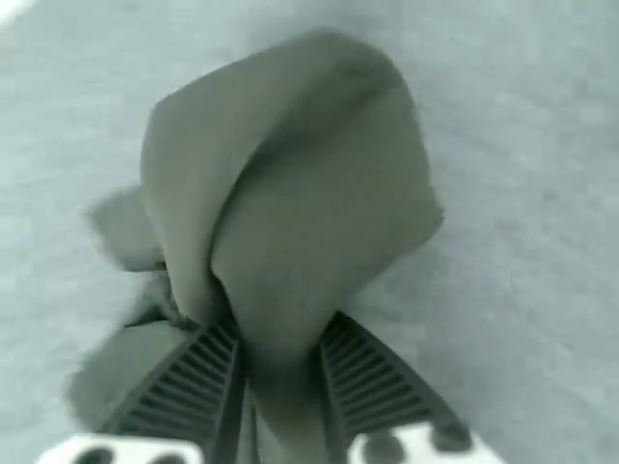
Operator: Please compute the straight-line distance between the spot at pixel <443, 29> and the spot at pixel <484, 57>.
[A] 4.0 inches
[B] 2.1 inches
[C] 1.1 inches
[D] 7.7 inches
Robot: [C] 1.1 inches
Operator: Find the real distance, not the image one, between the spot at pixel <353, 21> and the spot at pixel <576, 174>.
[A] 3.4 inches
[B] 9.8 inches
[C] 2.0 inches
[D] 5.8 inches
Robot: [D] 5.8 inches
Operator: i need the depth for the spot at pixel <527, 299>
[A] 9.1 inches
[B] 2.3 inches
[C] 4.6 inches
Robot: [A] 9.1 inches
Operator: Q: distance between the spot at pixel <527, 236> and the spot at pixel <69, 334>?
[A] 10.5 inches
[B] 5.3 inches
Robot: [A] 10.5 inches
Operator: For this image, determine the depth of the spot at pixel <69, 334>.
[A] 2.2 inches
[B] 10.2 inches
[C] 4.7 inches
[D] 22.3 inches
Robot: [B] 10.2 inches
